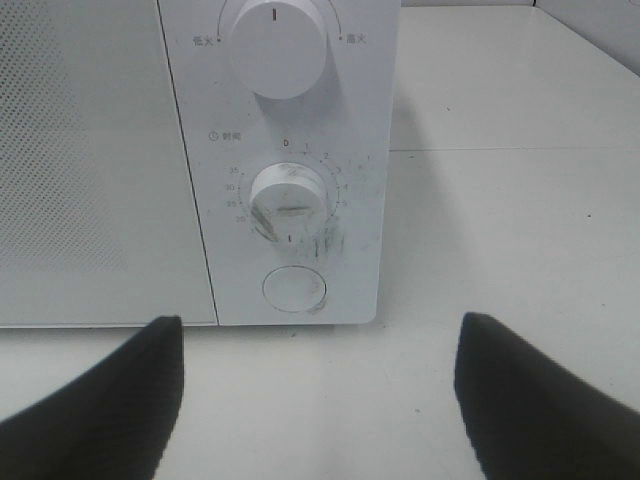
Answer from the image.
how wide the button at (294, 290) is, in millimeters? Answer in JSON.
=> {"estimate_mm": 35}
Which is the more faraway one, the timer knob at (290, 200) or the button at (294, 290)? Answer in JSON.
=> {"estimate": "button"}
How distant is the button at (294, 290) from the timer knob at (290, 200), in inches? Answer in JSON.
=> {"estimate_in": 2.9}
